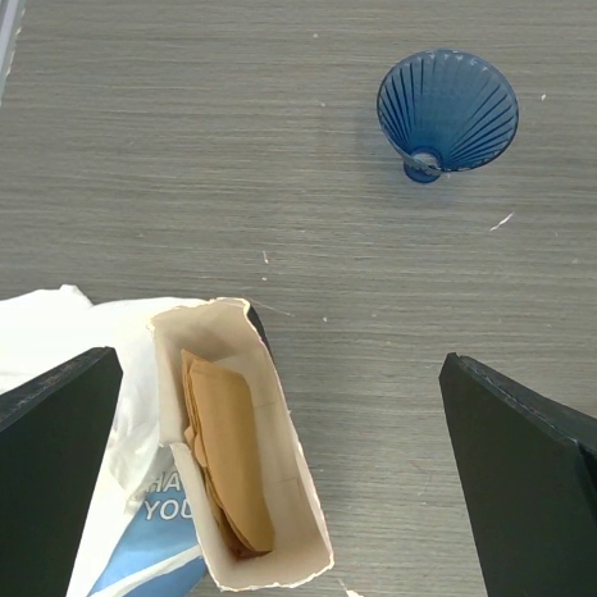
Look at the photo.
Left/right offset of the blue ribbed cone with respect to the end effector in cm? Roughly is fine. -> right by 12
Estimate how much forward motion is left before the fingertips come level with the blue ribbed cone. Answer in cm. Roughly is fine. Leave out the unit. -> 28
